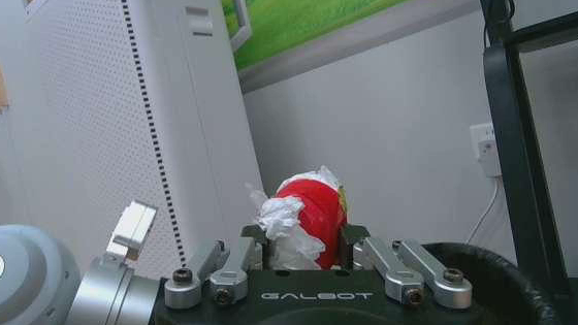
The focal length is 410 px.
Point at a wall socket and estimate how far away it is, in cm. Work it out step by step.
Location: (484, 143)
Edge pixels: (480, 123), (489, 176)
Apparent size = sqrt((489 - 480)**2 + (176 - 123)**2) = 54 px
True size ~ 12.3 cm
Depth = focal length * true size / apparent size = 410 * 12.3 / 54 = 93.4 cm
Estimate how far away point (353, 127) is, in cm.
115.0
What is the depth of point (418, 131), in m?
1.032
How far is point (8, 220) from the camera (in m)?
1.681
